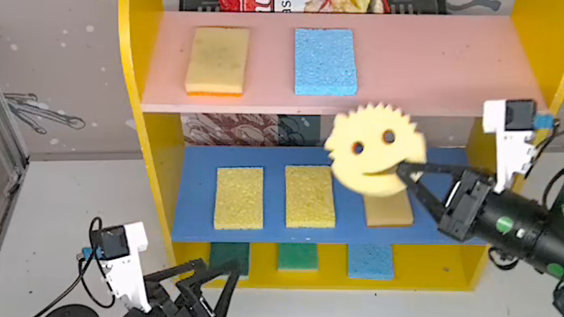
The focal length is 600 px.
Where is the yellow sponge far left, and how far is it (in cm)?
(309, 194), 95.8 cm
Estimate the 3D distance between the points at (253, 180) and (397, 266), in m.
0.290
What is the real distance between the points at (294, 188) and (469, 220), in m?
0.427
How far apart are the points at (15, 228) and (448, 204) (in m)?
0.850
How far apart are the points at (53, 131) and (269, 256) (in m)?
0.534
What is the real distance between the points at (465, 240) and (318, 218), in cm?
36.9
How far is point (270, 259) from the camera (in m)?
1.042
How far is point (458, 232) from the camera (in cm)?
58.0
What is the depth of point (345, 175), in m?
0.648
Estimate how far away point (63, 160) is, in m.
1.256
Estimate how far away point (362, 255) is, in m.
1.044
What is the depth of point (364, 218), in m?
0.933
